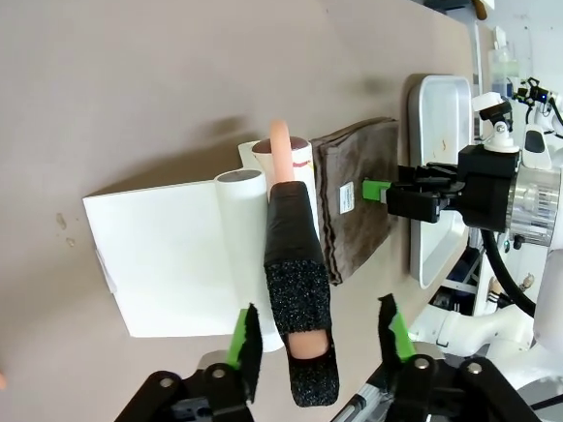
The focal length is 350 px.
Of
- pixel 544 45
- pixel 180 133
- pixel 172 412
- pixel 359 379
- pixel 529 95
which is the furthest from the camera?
pixel 544 45

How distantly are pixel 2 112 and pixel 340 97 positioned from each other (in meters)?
0.31

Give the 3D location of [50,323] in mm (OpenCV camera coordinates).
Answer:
(-146, 71, 180)

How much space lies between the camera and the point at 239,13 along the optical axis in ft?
0.80

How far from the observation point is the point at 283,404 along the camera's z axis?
14.74 inches

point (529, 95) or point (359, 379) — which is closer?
point (359, 379)

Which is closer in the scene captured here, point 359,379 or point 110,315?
point 110,315

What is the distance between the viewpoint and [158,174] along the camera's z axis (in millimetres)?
224

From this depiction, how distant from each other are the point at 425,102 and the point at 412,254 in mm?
251

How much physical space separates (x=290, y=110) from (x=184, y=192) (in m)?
0.16

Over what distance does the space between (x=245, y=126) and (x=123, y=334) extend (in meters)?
0.18

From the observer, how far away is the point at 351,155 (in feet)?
1.19

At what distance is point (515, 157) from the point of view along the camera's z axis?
0.29m

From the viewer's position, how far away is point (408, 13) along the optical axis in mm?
448

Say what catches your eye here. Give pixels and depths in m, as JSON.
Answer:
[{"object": "white stand", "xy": [166, 253], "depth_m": 0.197}]

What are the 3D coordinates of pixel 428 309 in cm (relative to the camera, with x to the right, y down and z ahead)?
(39.7, 26.7, 86.8)

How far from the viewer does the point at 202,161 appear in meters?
0.25

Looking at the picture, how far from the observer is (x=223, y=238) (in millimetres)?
184
